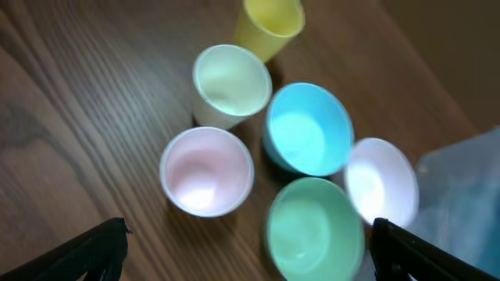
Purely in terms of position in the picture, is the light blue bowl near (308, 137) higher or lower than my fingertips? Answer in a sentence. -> The light blue bowl near (308, 137) is higher in the picture.
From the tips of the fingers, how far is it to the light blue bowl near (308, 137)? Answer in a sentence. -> Right now, the light blue bowl is 0.278 metres from the gripper tips.
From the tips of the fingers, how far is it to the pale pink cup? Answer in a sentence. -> Right now, the pale pink cup is 0.196 metres from the gripper tips.
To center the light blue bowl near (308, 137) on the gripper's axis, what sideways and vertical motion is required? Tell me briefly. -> Shift 0.081 metres right and 0.081 metres down.
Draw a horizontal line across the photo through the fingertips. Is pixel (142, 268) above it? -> No.
